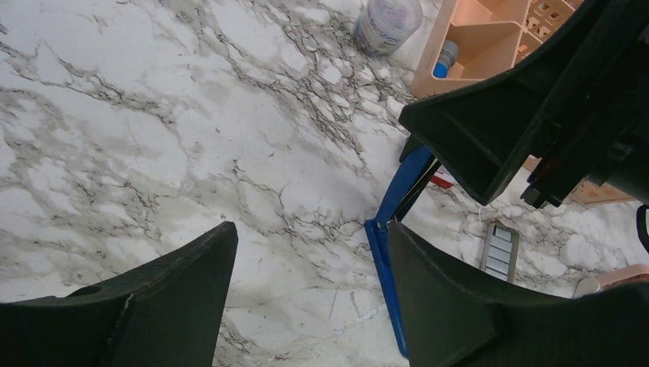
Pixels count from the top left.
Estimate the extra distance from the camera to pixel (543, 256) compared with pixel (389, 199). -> 133 millimeters.
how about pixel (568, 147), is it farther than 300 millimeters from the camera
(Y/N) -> N.
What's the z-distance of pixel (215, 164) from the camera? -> 306 millimeters.
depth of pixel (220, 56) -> 324 millimeters.
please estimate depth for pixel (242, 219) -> 306 millimeters.
